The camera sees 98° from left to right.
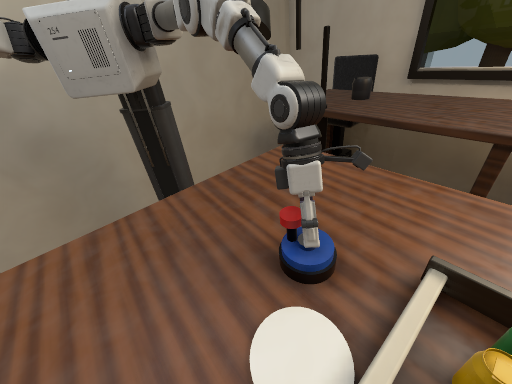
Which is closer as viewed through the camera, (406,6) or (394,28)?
(406,6)

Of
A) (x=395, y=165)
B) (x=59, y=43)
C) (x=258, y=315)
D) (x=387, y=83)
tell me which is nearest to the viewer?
(x=258, y=315)

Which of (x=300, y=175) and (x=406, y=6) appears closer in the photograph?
(x=300, y=175)

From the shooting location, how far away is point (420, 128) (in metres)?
1.076

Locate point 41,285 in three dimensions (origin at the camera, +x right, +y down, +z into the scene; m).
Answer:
(-0.448, 0.195, 0.467)

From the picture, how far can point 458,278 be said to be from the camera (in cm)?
33.8

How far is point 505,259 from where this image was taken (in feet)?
1.333

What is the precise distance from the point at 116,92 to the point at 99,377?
81.7cm

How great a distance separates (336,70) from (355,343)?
223.8 centimetres

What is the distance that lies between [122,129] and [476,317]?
75.37 inches

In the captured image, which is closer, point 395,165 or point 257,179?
point 257,179

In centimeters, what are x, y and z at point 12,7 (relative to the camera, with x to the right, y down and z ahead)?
(-120.8, -91.5, 111.1)

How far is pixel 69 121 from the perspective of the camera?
55.22 inches

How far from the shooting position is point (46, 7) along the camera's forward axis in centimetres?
68.5

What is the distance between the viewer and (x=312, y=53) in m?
2.146

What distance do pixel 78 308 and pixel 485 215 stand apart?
862mm

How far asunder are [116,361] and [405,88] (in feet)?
7.163

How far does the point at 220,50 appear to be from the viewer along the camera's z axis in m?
1.854

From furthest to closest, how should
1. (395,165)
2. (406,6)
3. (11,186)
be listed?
(395,165), (406,6), (11,186)

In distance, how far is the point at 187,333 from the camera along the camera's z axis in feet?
1.170

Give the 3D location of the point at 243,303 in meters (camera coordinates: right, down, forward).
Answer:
(-0.022, 0.193, 0.389)

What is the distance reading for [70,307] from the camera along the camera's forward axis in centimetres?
41.7

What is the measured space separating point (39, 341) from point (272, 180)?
61.4 centimetres
